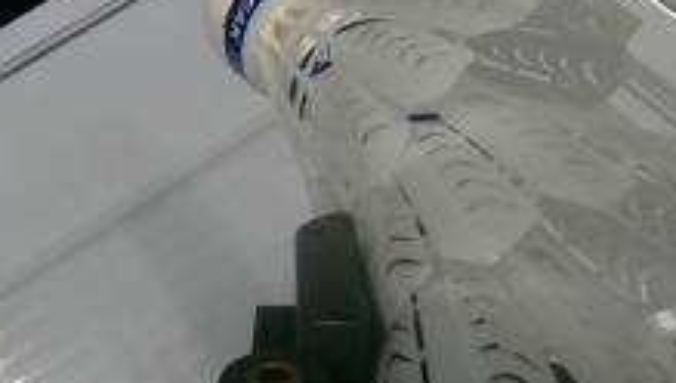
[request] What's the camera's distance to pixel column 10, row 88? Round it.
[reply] 0.29 m.
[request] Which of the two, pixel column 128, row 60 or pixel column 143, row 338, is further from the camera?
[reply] Pixel column 128, row 60.
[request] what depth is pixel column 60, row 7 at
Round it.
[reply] 0.31 m.
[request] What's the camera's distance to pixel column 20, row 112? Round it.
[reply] 0.28 m.
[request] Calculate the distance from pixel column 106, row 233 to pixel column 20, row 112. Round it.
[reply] 0.08 m.
